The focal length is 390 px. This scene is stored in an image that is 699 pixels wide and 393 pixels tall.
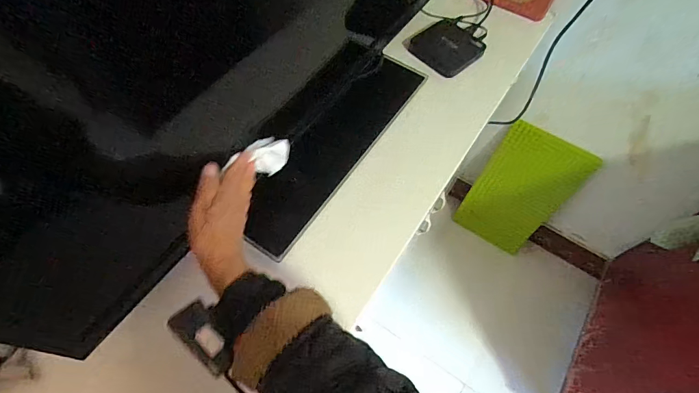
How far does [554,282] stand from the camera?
1234 mm

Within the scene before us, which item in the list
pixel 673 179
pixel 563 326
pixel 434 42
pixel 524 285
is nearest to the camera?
pixel 434 42

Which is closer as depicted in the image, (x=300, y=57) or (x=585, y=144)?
(x=300, y=57)

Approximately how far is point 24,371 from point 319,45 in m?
0.656

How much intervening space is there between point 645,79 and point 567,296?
642 mm

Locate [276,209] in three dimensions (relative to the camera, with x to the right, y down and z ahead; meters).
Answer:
(-0.105, 0.018, 0.545)

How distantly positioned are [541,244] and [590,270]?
0.176 meters

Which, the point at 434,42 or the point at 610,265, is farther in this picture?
the point at 610,265

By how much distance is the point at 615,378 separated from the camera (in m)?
0.845

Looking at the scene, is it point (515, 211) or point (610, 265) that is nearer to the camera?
point (610, 265)

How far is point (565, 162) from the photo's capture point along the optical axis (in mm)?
1060

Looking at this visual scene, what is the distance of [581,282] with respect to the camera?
1139 millimetres

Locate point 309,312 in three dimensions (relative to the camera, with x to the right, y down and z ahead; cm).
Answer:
(-3.5, 10.0, 33.2)

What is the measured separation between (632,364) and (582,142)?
21.08 inches

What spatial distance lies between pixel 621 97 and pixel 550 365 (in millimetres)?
812

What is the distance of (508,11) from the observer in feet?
2.562

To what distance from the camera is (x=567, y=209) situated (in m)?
1.214

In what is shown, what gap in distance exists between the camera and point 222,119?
2.232 feet

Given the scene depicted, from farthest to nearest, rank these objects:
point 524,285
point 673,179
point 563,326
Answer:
point 524,285 > point 563,326 > point 673,179

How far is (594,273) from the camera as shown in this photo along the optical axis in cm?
112.1

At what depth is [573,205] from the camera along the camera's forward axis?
3.909ft

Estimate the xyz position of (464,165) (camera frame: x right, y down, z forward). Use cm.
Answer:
(36.9, -10.1, 125.7)

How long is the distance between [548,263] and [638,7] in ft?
2.534
